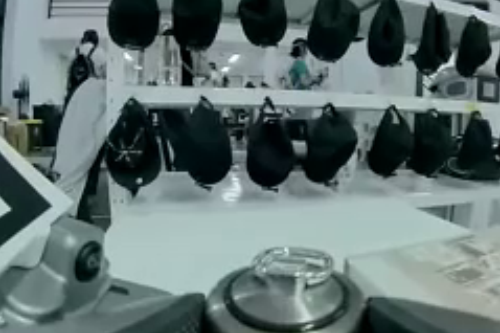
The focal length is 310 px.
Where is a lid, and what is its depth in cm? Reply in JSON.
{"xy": [291, 290], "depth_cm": 10.0}
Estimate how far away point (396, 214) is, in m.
0.599
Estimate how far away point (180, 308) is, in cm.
9.4
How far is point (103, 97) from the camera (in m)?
1.221
